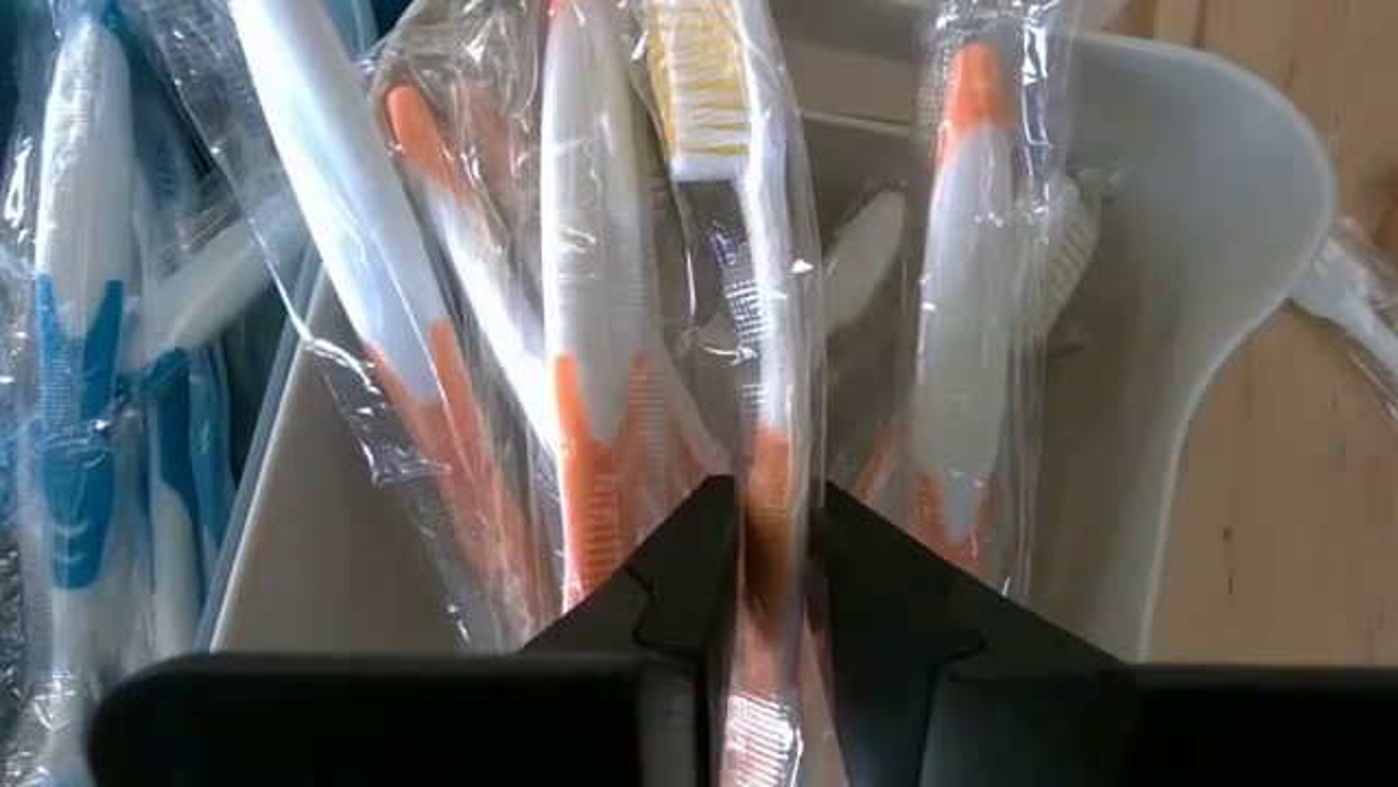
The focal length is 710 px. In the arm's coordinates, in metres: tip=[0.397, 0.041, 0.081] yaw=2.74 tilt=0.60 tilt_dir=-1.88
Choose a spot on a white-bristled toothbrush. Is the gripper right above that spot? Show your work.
White-bristled toothbrush: at (84, 241)
Spot straight below the gripper: (768, 522)
Error right in the picture ≈ -0.128 m
Error up in the picture ≈ 0.054 m
Picture right, in the arm's axes = (cos(yaw), sin(yaw)) = (cos(2.74), sin(2.74)) = (-0.920, 0.391)
Picture up, in the arm's axes = (-sin(yaw), cos(yaw)) = (-0.391, -0.920)
Move = error right * picture right + error up * picture up = -0.128 * (-0.920, 0.391) + 0.054 * (-0.391, -0.920) = (0.097, -0.100) m
Goal = tip + move = (0.397, 0.041) + (0.097, -0.100) = (0.494, -0.059) m
Length of the move = sqrt(0.097^2 + (-0.100)^2) = 0.139 m
Lined up (within 0.02 m)? 0.139 >= 0.02, so no
